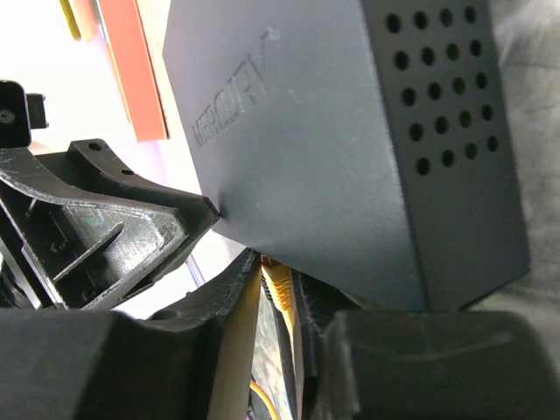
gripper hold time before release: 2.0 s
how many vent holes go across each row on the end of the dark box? four per row
Which lies at the greater depth: the yellow plug at (x=280, y=289) or the matte-black switch at (x=332, y=131)? yellow plug
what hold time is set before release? 2.0 s
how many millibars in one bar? 1000 millibars
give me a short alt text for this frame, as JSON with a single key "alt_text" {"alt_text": "Black gripper fingers around a yellow ribbed connector beside a dark metal box with vent holes"}
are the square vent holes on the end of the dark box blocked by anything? The vent holes are round, not square, and nothing is blocking them.
